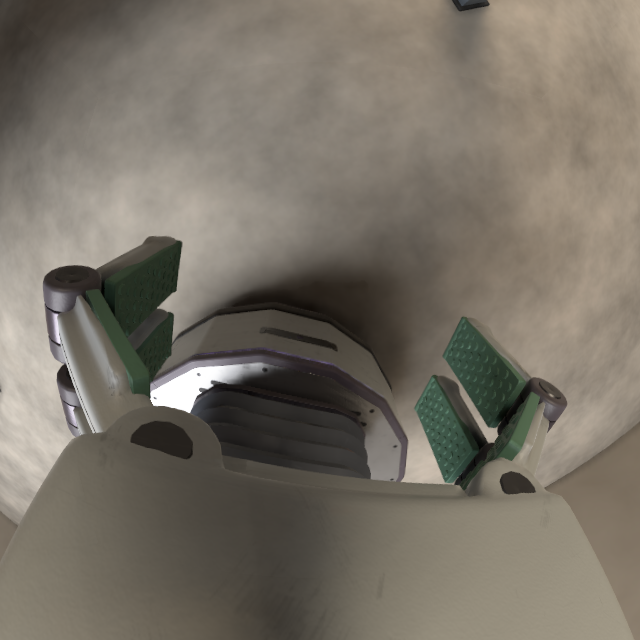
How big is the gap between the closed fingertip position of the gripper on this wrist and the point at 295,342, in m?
0.422

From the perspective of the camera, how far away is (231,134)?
0.562 m

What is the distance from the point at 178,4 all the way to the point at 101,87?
0.809 ft

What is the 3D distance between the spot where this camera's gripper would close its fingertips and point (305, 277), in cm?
58.3

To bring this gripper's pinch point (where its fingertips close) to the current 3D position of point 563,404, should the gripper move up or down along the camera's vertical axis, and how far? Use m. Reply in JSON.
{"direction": "down", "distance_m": 0.019}

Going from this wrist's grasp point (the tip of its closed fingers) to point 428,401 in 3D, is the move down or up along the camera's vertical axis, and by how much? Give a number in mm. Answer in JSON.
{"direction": "down", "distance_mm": 29}

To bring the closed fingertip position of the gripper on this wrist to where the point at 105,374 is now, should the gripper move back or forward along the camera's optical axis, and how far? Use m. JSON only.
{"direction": "back", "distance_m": 0.082}

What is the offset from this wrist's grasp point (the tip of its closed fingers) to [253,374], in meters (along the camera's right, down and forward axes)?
(-0.101, 0.079, 0.372)

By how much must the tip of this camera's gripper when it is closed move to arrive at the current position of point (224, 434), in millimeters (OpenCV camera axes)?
(-127, 149, 286)

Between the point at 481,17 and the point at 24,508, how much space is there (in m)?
3.193

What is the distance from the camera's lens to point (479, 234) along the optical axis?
26.23 inches

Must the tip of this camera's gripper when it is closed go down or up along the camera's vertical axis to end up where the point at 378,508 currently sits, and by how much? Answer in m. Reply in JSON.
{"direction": "down", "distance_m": 0.016}

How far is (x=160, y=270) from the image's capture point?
0.096m

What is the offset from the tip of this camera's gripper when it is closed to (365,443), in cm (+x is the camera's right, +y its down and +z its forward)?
(8.7, 22.3, 44.9)

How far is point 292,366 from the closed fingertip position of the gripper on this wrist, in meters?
0.375

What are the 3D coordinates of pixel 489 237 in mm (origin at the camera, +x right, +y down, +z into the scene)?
(389, -189, 669)

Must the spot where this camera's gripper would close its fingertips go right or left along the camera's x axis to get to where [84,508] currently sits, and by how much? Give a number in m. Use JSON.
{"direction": "left", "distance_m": 0.020}

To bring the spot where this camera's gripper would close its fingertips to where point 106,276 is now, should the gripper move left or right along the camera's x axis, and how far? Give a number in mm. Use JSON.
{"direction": "left", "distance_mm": 54}

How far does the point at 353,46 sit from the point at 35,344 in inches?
46.11

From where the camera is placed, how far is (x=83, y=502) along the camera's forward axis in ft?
0.076
